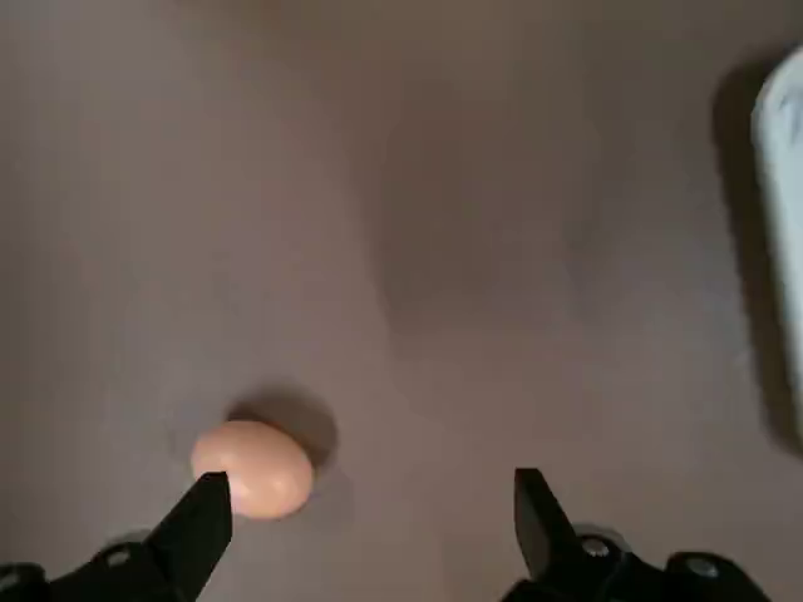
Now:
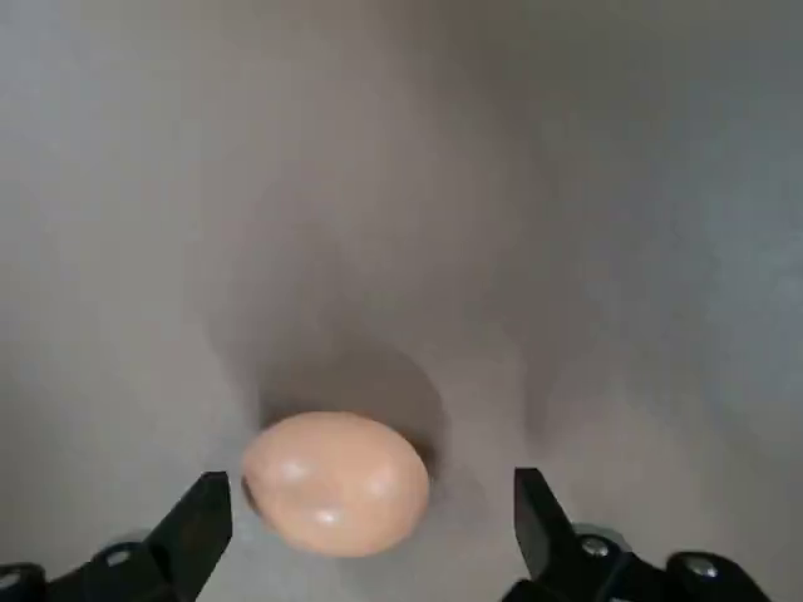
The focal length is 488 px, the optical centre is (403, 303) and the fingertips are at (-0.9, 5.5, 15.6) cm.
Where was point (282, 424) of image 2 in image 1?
[216, 428]
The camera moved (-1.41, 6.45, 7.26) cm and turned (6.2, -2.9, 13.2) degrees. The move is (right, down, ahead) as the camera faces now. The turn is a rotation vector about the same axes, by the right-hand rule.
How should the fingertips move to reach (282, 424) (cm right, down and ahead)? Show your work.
Same point in image 1: (216, 428)
Lens distortion: small
Without the rotation = (216, 428) rotated by (-6.2, 2.9, -13.2) degrees = (277, 521)
Shift in y = 521 − 424 = 97 px
Pixels from centre = 521 − 303 = 218 px
Depth = (focal length × move down − pixels from centre × move ahead) ÷ shift = (488 × 6.45 − 218 × 7.26) ÷ 97 = (3147.6 − 1582.68) ÷ 97 = 1564.92 ÷ 97 = 16.1 cm
Right of the camera = (x − centre x) × depth ÷ focal length = (282 − 403) × 16.1 ÷ 488 = -4.0 cm
Down from the camera = (y − centre y) × depth ÷ focal length = (424 − 303) × 16.1 ÷ 488 = 4.0 cm
From the fingertips = (right, down, depth) − fingertips = (-4.0, 4.0, 16.1) − (-0.9, 5.5, 15.6) = (-3.1, -1.5, 0.5) cm
Between the fingers? maybe
